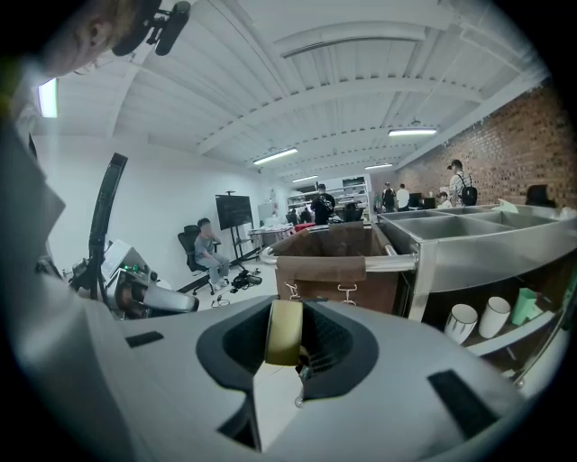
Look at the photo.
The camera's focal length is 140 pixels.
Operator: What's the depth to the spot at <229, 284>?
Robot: 7.8 feet
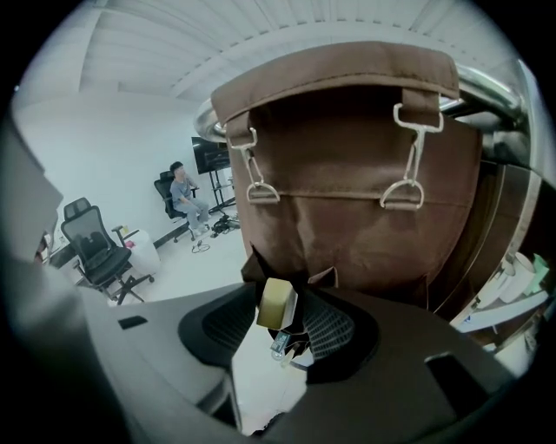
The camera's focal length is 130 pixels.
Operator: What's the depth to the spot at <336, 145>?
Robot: 0.3 feet
